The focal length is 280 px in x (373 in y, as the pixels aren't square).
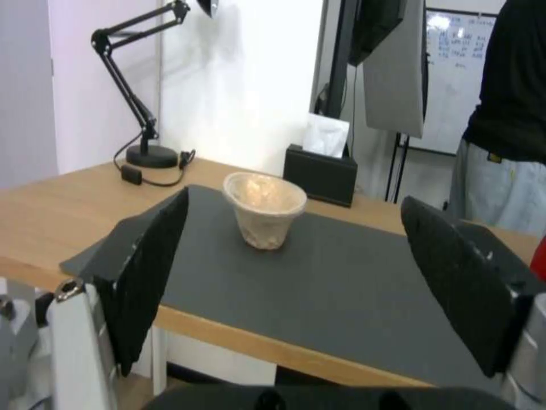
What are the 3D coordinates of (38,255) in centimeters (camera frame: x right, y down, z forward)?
(-32.0, 5.2, 37.3)

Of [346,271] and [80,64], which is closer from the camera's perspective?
[346,271]

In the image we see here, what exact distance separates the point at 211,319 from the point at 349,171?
535 millimetres

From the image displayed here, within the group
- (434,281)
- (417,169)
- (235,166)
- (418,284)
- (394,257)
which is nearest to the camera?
(434,281)

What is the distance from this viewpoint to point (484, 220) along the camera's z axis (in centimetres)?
121.7

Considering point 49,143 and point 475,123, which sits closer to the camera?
point 49,143

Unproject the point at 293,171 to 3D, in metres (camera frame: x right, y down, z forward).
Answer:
(0.059, -0.073, 0.772)

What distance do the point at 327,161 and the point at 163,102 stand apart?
24.13 inches

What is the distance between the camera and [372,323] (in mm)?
365

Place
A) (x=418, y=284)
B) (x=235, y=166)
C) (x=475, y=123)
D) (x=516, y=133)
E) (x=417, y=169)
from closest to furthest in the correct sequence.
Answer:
1. (x=418, y=284)
2. (x=235, y=166)
3. (x=516, y=133)
4. (x=475, y=123)
5. (x=417, y=169)

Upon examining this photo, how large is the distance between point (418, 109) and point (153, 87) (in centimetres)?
157.8

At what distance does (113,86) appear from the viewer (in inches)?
38.24

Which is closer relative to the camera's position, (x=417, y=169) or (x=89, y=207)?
(x=89, y=207)

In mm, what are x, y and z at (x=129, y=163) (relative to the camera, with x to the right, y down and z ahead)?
(-408, -90, 782)

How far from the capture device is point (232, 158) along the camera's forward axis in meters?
0.970

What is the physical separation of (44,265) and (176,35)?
2.473ft

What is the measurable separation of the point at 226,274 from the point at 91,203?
1.035ft

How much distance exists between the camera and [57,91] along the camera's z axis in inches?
39.62

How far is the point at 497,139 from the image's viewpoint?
1160 mm

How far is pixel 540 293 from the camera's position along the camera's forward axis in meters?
0.075

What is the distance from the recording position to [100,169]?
690 mm

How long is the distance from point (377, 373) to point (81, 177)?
2.192ft

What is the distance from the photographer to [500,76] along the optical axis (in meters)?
1.155
